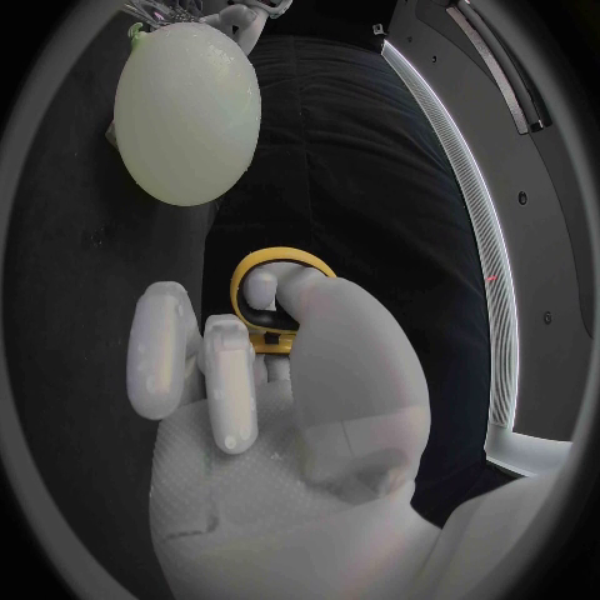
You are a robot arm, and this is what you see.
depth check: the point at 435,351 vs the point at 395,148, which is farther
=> The point at 395,148 lies farther out.
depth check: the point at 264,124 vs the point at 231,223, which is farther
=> The point at 264,124 lies farther out.
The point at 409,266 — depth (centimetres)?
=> About 75 centimetres.
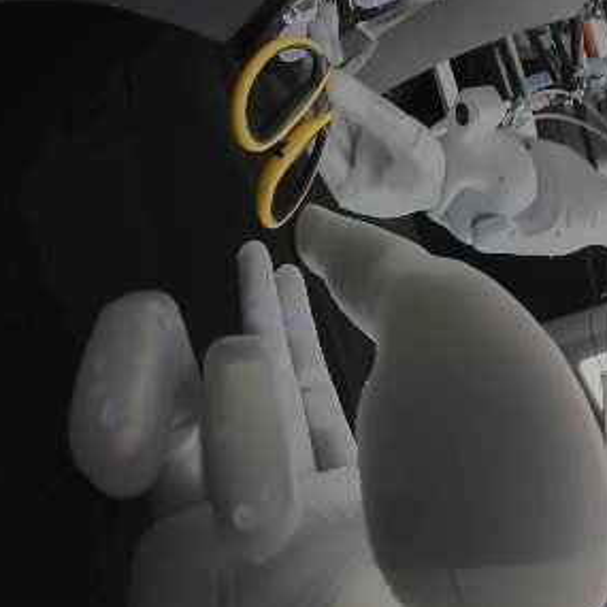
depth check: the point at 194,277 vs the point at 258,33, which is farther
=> The point at 194,277 lies farther out.
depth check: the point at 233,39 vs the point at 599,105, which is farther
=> The point at 599,105 lies farther out.
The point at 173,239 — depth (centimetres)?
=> About 57 centimetres.
